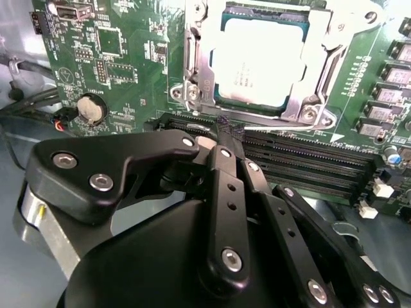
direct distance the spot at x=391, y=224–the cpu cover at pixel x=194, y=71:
17 cm
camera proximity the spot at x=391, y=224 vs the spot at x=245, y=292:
the spot at x=245, y=292
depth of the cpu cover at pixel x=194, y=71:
15 cm
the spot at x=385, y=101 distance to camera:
13 cm
